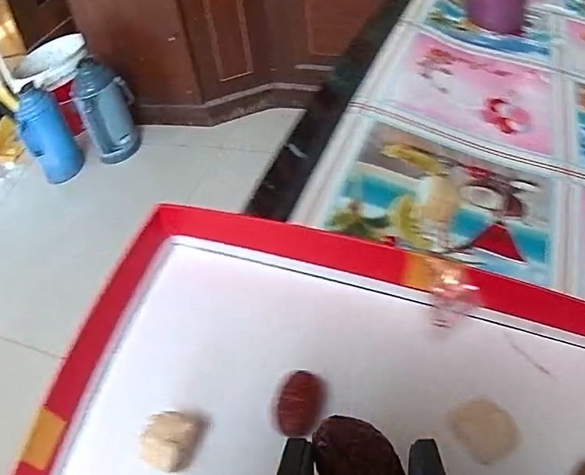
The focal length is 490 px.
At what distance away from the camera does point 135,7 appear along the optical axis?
129.5cm

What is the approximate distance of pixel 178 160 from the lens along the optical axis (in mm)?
1508

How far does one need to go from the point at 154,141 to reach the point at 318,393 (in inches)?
60.87

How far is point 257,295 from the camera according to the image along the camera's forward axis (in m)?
0.228

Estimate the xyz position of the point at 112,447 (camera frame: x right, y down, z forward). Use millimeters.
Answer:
(-81, 86, 186)

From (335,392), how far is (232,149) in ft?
4.514

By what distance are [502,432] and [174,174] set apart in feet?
4.613

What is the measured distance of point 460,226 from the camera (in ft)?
0.854

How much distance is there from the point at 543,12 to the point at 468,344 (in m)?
0.452

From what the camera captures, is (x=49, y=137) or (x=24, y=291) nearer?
(x=24, y=291)

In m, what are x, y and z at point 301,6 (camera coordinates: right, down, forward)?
(0.007, -0.697, 1.337)

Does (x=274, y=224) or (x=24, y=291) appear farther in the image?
(x=24, y=291)

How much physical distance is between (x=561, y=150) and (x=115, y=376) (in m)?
0.315

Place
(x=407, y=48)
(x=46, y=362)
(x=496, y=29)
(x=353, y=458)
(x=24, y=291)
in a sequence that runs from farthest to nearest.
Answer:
(x=24, y=291) → (x=46, y=362) → (x=496, y=29) → (x=407, y=48) → (x=353, y=458)

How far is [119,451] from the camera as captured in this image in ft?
0.604

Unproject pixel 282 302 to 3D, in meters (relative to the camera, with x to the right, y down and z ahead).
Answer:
(-0.005, 0.030, 0.225)

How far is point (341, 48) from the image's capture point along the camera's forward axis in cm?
141.1

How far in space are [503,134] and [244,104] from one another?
1359 millimetres

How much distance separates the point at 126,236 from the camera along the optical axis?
132.4 cm

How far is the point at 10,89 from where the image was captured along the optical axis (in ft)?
5.459

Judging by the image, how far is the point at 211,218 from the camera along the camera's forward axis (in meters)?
0.233

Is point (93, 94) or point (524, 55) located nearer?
point (524, 55)

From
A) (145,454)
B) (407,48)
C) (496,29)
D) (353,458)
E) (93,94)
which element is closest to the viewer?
(353,458)
